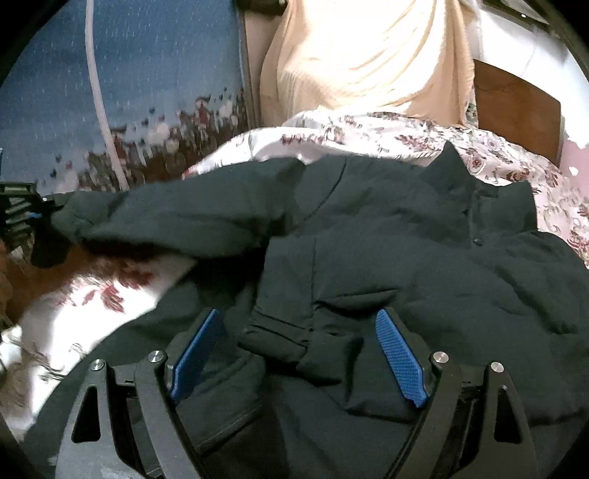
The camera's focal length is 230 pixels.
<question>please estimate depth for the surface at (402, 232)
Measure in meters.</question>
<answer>It's 0.196 meters away.</answer>
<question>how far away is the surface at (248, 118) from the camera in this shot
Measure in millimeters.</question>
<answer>The depth is 982 millimeters.</answer>
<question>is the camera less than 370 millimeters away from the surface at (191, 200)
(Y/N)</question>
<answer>Y</answer>
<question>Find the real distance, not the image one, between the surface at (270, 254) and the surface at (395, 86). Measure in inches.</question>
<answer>Roughly 40.3 inches in a straight line.</answer>
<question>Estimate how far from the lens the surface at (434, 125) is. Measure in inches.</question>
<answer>Around 26.6 inches.</answer>
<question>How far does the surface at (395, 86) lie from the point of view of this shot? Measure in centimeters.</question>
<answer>The surface at (395, 86) sits about 73.0 centimeters away.</answer>
